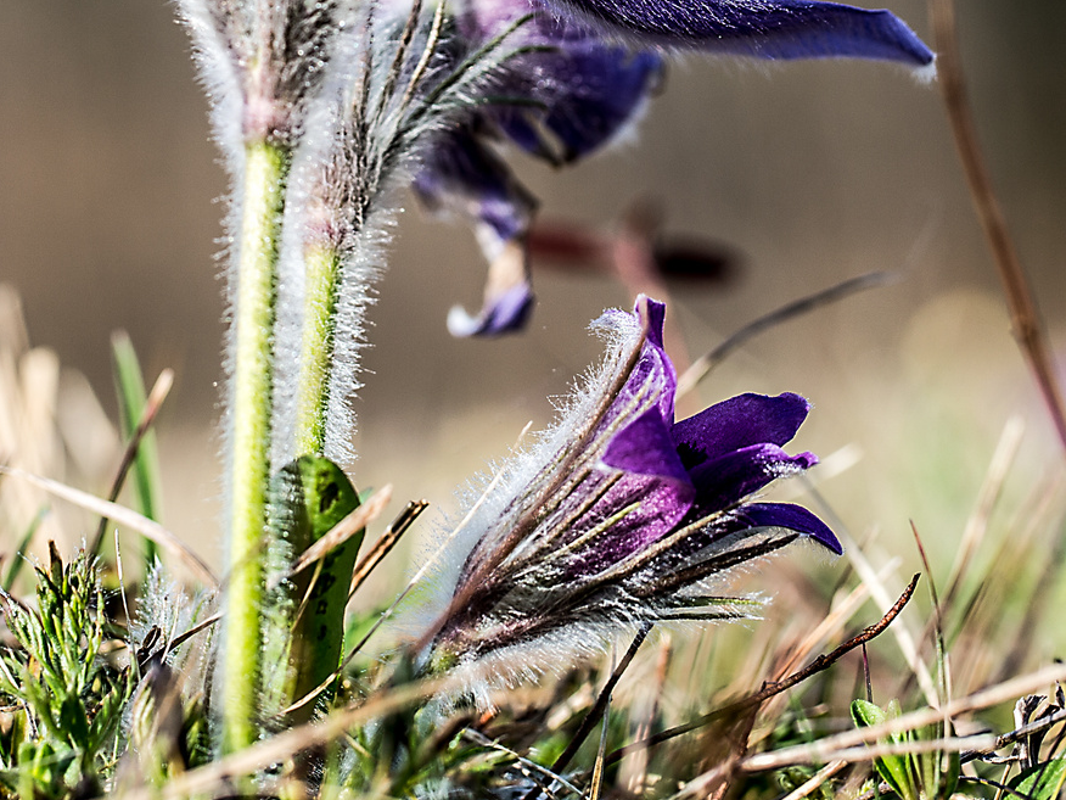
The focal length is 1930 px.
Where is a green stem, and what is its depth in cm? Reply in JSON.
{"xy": [248, 442], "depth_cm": 12.3}
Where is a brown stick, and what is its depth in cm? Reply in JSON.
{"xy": [1030, 314], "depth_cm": 16.3}
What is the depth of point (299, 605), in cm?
12.3
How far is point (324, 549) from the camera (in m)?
0.120
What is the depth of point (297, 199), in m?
0.127
